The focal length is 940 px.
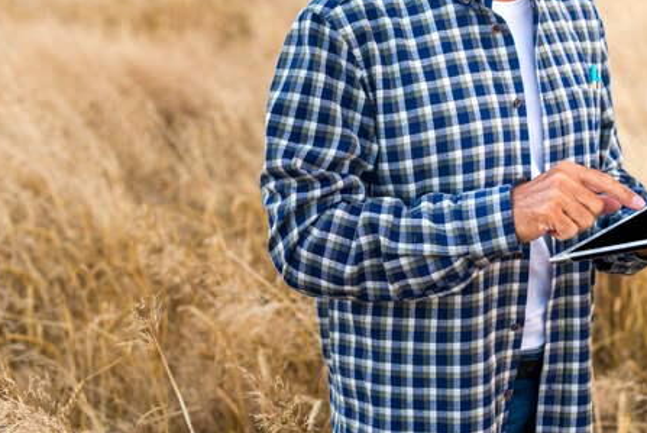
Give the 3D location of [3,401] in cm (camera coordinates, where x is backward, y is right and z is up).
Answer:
(-164, -55, -32)

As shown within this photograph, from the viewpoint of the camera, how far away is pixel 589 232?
1.81 metres

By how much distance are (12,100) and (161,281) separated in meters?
1.66

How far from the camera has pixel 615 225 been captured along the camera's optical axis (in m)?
1.55

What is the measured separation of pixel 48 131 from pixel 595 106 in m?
3.32

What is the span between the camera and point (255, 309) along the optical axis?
248 cm

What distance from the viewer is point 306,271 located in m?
1.47

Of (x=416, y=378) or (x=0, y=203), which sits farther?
(x=0, y=203)

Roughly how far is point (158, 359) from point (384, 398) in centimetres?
132

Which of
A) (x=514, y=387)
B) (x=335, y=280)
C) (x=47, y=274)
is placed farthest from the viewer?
(x=47, y=274)

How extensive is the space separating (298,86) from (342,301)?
393 millimetres

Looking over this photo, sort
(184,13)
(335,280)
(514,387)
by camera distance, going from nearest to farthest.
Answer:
1. (335,280)
2. (514,387)
3. (184,13)

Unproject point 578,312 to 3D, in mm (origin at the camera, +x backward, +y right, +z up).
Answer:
(-1715, 468, -175)

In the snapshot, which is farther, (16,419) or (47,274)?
(47,274)

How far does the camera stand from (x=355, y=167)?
1519mm

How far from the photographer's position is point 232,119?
196 inches

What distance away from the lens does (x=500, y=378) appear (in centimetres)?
165

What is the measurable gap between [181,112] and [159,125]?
0.56m

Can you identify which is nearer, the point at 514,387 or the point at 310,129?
the point at 310,129

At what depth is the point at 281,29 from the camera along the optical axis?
7.65m

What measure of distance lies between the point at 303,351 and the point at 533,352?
115 centimetres

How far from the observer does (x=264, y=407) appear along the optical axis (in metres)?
1.69

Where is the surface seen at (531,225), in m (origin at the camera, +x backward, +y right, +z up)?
(-1.36, 0.30, -0.01)
